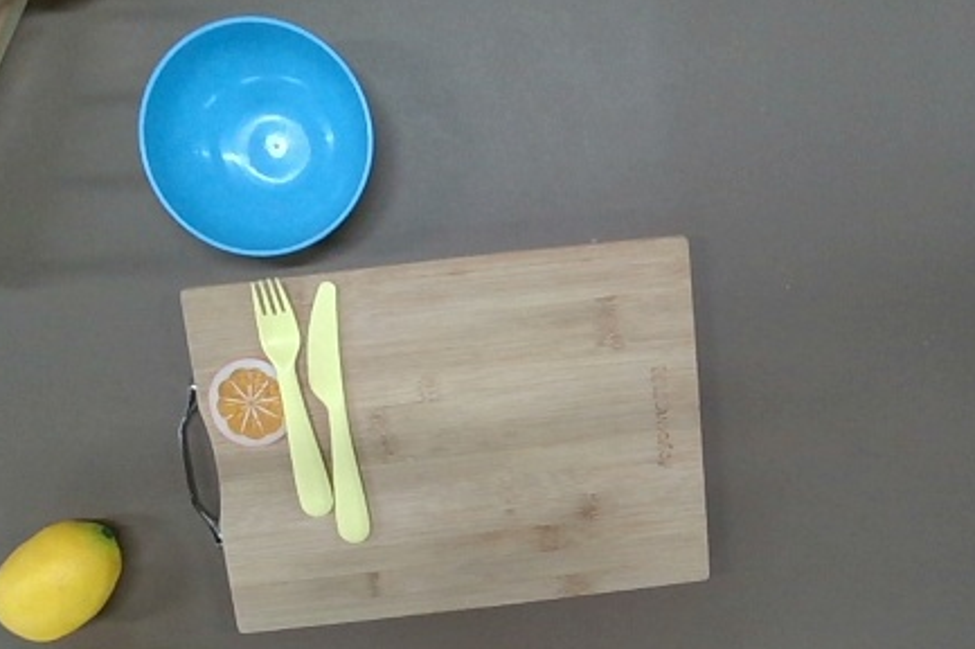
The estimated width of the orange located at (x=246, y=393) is 0.045 m.
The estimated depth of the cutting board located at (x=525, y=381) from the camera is 0.573 m.
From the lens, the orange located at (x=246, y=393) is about 0.562 m away.
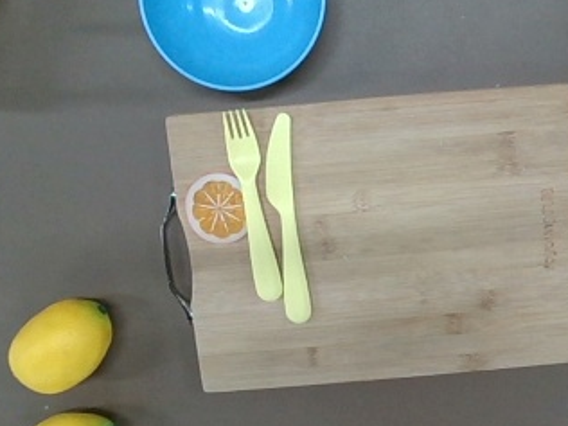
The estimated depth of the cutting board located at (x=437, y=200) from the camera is 0.569 m.
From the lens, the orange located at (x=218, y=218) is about 0.562 m away.
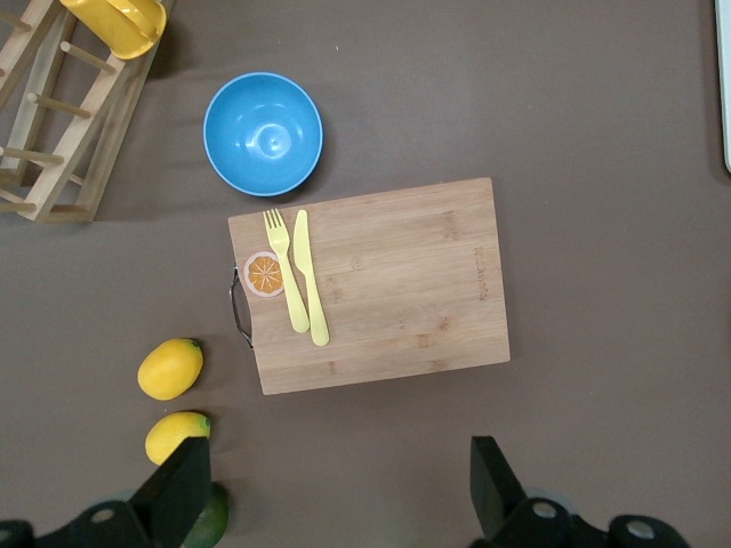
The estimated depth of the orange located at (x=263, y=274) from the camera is 0.552 m.
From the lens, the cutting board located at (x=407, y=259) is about 0.551 m away.
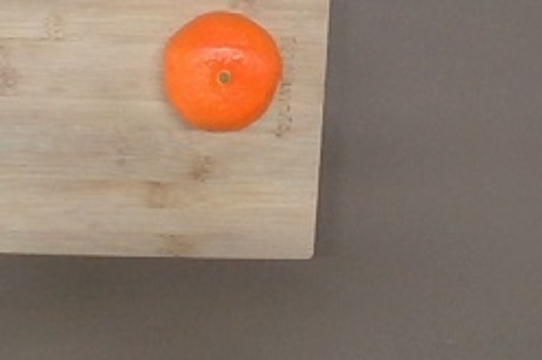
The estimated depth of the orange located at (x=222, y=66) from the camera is 0.501 m.
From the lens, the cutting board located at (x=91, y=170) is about 0.568 m away.
